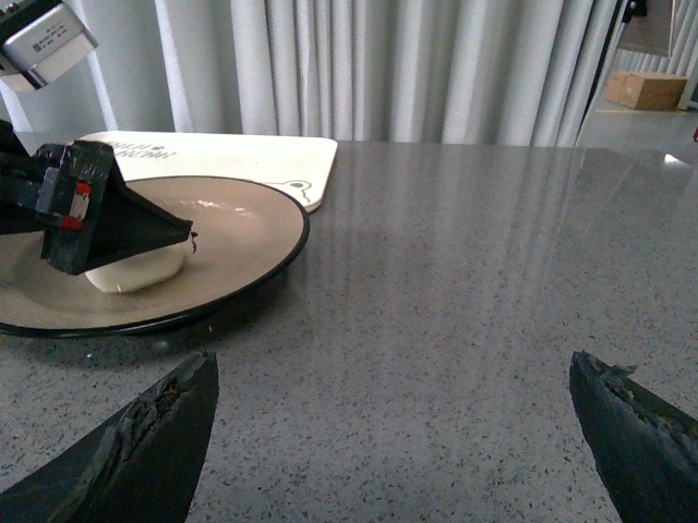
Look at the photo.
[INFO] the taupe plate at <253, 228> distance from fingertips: 267 mm.
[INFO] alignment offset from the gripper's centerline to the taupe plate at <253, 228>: 86 mm to the left, 78 mm down.
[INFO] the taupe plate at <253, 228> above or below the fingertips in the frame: Above.
